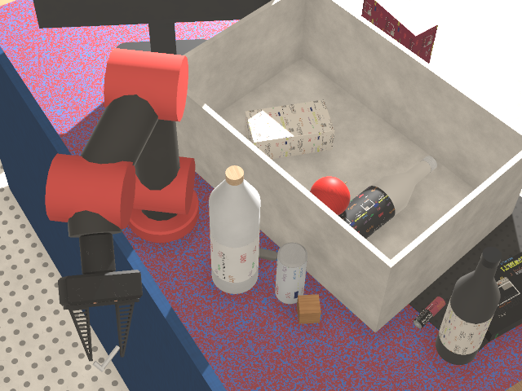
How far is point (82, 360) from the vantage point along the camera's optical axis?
2.418m

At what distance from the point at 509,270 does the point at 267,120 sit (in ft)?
1.852

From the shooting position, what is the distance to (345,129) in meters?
2.030

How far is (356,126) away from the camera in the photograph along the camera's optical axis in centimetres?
203.6

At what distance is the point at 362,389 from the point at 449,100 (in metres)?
0.581

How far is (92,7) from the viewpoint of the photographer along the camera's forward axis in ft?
6.440

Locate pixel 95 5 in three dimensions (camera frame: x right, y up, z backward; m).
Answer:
(-0.339, 0.390, -1.958)

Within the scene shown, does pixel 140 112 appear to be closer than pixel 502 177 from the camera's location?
Yes

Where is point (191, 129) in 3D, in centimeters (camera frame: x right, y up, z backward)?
(-13.5, 12.8, -186.0)

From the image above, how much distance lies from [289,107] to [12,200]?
1.075 m

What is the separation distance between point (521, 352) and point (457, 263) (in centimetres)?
21.0

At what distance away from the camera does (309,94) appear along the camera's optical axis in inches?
82.28

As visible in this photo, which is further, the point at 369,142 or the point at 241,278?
the point at 369,142

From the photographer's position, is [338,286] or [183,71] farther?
[338,286]

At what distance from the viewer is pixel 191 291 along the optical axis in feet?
5.872

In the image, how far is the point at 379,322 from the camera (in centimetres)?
171.9

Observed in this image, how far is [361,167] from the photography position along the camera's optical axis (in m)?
1.970
